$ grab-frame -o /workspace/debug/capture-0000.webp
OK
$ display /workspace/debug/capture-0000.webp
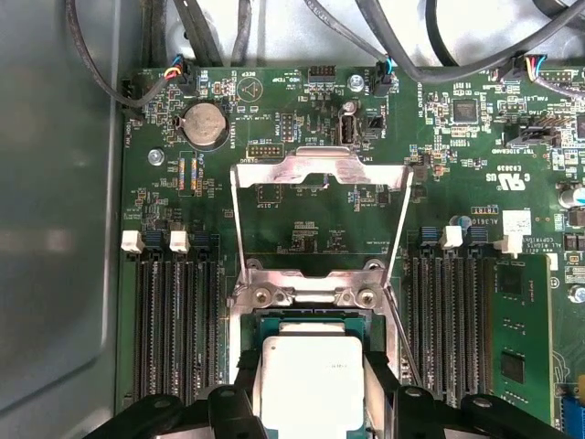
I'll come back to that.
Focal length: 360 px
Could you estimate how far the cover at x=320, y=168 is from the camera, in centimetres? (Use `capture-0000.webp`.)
Its depth is about 13 centimetres.
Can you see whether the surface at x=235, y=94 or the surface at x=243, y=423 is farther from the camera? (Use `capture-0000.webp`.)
the surface at x=235, y=94
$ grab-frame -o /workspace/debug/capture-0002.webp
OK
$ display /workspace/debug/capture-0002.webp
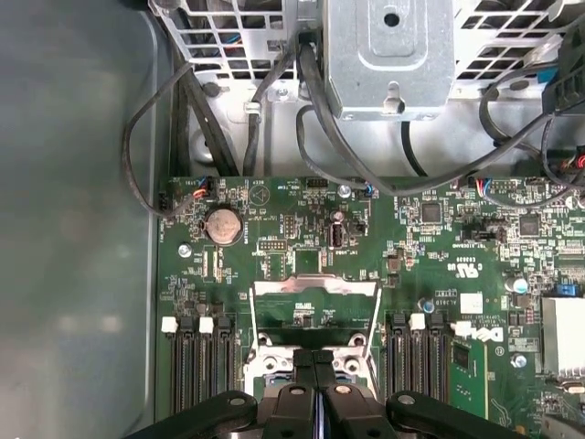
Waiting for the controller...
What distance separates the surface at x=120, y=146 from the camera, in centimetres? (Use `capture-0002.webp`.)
The depth is 17 centimetres.
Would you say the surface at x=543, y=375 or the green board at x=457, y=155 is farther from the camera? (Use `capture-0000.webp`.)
The green board at x=457, y=155 is further away.
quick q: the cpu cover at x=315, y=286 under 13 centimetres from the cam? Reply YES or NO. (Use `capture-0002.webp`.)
NO
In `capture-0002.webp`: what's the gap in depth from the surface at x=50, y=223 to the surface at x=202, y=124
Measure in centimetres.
The surface at x=202, y=124 is 11 centimetres farther back.
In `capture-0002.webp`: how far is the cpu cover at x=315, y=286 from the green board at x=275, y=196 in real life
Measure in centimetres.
Looks like 6 centimetres.
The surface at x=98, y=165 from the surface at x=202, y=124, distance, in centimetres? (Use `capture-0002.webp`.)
approx 9 centimetres
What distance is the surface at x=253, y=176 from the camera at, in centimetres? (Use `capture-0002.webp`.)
It's 23 centimetres away.
